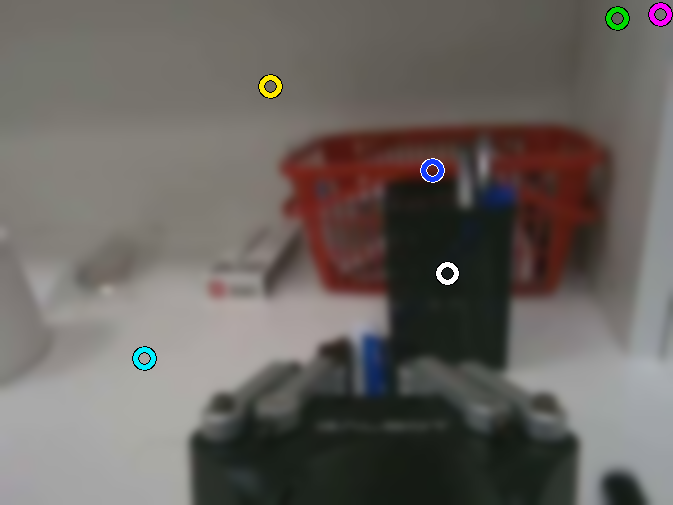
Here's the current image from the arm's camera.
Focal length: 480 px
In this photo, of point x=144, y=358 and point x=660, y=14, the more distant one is point x=144, y=358.
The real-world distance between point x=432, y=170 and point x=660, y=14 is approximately 5.9 in.
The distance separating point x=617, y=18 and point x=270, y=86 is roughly 13.3 in.
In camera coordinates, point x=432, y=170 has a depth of 13.0 in.
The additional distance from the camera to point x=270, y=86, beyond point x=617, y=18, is 8.1 in.
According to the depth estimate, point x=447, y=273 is 10.9 in from the camera.
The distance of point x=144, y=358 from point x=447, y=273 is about 8.8 in.
